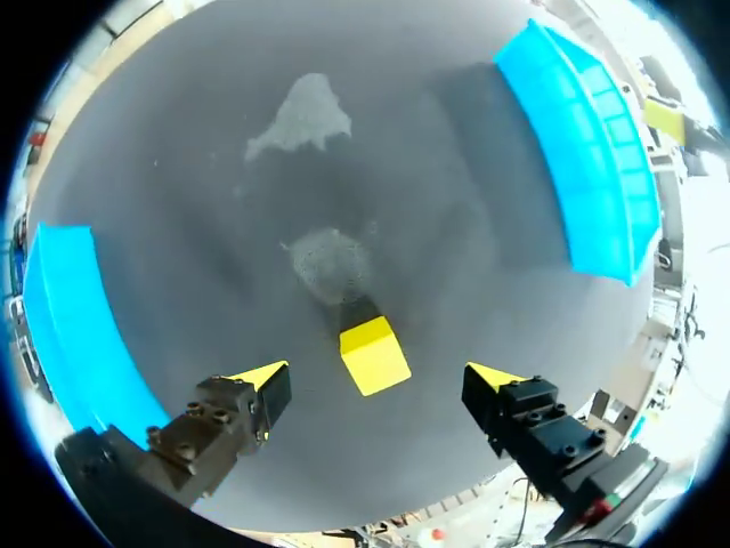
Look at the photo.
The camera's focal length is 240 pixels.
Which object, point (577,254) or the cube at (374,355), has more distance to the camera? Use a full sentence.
Comparing point (577,254) with the cube at (374,355), the object at greater depth is point (577,254).
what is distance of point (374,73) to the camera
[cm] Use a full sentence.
From the viewpoint of this photo, point (374,73) is 12.3cm away.
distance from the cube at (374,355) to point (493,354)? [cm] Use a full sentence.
distance from the cube at (374,355) to point (493,354) is roughly 11.2cm
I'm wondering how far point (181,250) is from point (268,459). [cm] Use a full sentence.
A straight line from point (268,459) to point (181,250) would be 18.5cm long.
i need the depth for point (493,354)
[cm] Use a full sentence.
The camera sees point (493,354) at a depth of 17.2cm.
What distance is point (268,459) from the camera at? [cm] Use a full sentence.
By my estimate, point (268,459) is 15.2cm from the camera.
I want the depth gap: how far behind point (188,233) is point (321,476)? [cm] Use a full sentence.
Depth-wise, point (321,476) exceeds point (188,233) by 4.6cm.
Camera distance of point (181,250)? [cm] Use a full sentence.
Point (181,250) lies at roughly 11.9cm from the camera.
